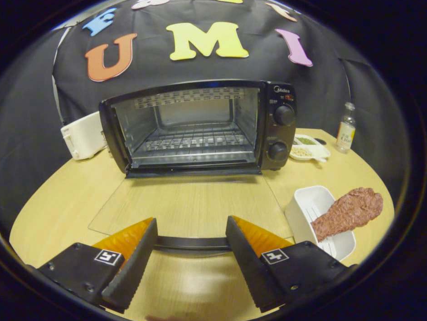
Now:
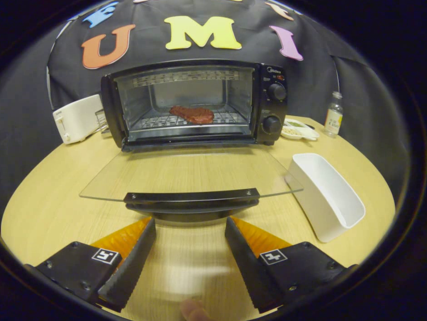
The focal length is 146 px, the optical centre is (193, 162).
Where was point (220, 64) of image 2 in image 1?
[223, 85]
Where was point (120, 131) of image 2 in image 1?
[123, 158]
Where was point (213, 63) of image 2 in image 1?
[215, 83]
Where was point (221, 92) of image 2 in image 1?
[228, 110]
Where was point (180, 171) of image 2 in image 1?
[180, 203]
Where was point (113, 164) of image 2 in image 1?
[117, 192]
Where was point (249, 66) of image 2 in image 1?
[254, 86]
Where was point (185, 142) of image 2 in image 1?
[187, 171]
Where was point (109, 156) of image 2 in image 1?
[115, 179]
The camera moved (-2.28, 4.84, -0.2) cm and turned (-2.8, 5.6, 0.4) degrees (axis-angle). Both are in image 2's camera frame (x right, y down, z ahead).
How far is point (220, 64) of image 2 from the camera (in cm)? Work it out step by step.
In image 1: (223, 85)
Lens distortion: too large to triangulate
Depth by eye ≈ 18.5 cm
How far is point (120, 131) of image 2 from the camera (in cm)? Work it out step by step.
In image 1: (123, 158)
Lens distortion: too large to triangulate
Depth by eye ≈ 25.4 cm
